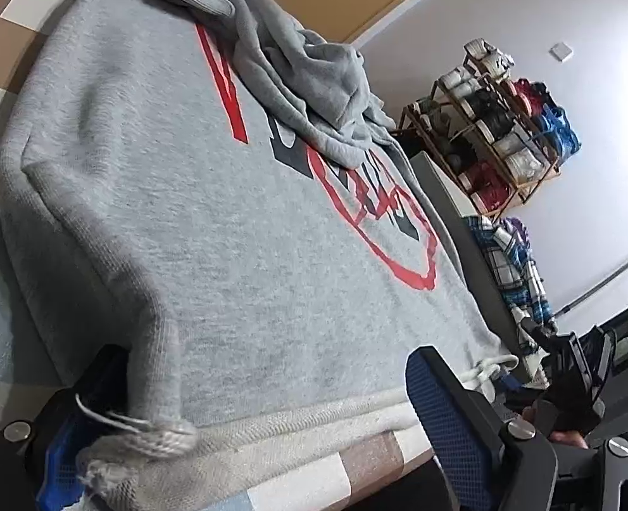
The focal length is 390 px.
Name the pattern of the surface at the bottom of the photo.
Brown, white and blue checks
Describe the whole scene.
A grey sweatshirt with red and black graphics is spread over a checked surface, with black and blue gripper fingers at its lower edge. In the background, a rack full of shoes stands against a pale wall. Some plaid fabric and another black gripper-like device can be seen on the right.
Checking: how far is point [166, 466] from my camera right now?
around 0.09m
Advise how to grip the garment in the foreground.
Pinch the fabric gently by its edge
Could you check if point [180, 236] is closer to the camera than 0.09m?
no
